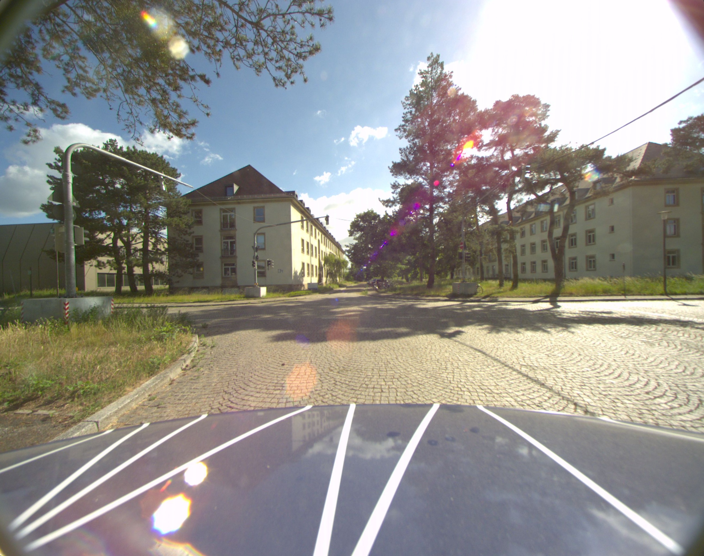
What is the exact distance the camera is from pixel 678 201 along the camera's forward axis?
1108 inches

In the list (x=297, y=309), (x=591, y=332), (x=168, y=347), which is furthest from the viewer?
(x=297, y=309)

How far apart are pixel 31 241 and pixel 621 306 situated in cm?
6216

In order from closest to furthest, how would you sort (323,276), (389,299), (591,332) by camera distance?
(591,332) → (389,299) → (323,276)

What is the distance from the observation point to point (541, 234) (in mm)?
43574

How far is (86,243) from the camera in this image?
27.9 ft

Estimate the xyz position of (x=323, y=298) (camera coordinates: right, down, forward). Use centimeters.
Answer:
(-262, 157, 2158)

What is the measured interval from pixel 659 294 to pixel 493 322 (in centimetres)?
1652

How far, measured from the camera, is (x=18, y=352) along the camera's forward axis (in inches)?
205

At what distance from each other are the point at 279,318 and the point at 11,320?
8.37 meters

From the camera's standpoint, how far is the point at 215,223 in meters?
32.0

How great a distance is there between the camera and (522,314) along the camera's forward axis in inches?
420

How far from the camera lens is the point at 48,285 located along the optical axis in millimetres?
33774

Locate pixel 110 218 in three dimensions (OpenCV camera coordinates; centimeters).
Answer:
(-2314, -596, 2360)

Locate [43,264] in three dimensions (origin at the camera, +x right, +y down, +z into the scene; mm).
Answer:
(-42554, -2313, 33956)

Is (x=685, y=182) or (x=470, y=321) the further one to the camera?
(x=685, y=182)

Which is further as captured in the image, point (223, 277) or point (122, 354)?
point (223, 277)

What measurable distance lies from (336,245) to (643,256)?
2301 inches

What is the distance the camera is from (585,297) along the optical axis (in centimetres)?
1645

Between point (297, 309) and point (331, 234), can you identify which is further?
point (331, 234)

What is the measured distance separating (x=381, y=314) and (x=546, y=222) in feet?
155

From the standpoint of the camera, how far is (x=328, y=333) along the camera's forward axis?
7.73m

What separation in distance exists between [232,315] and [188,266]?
19.0 m
